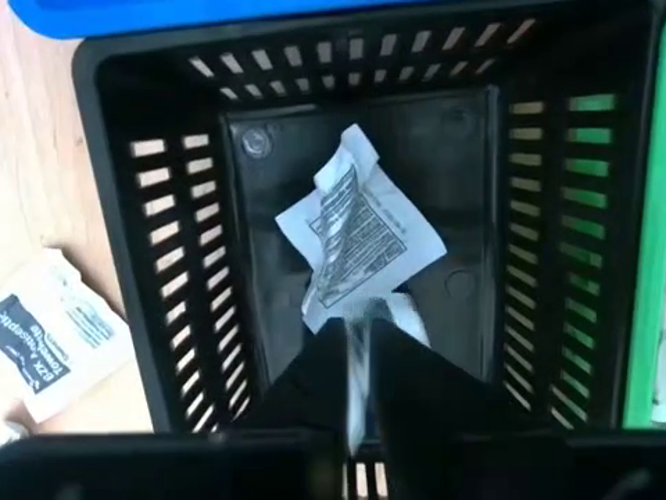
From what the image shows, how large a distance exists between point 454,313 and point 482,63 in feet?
0.253

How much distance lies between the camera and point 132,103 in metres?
0.096

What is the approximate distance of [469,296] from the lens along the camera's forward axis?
0.149 meters

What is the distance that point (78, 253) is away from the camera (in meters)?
0.149

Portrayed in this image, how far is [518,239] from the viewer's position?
0.134 meters

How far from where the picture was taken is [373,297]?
0.147m

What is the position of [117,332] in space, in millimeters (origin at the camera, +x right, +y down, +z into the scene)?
(-77, 29, 156)

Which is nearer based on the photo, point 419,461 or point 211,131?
point 419,461

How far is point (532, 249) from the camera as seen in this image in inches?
5.01

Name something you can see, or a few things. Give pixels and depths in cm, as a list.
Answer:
- black bin [183,278]: 11.7 cm
- white printed packet [358,238]: 14.1 cm

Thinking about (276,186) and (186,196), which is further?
(276,186)

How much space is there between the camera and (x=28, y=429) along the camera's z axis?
17.1 cm

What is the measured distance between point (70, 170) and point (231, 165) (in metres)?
0.054

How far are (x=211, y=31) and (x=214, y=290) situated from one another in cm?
7.2

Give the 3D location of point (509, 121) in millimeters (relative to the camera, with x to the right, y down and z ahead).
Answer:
(50, -37, 130)

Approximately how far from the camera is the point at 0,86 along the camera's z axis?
0.134 metres

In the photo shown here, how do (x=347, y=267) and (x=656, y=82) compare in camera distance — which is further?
(x=347, y=267)

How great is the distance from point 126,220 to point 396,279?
0.083 metres
